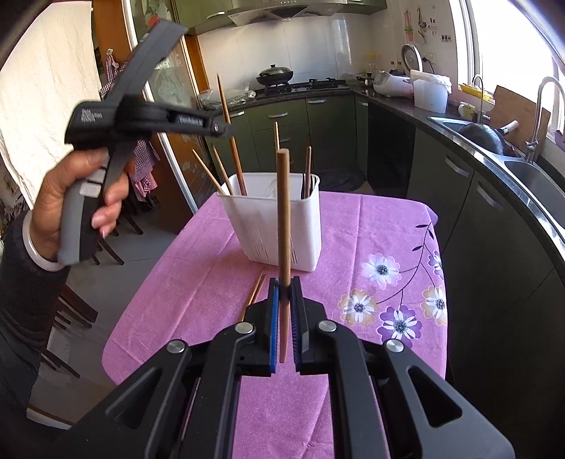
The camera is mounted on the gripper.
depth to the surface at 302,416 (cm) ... 20
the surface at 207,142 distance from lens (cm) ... 167
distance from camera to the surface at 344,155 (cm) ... 179
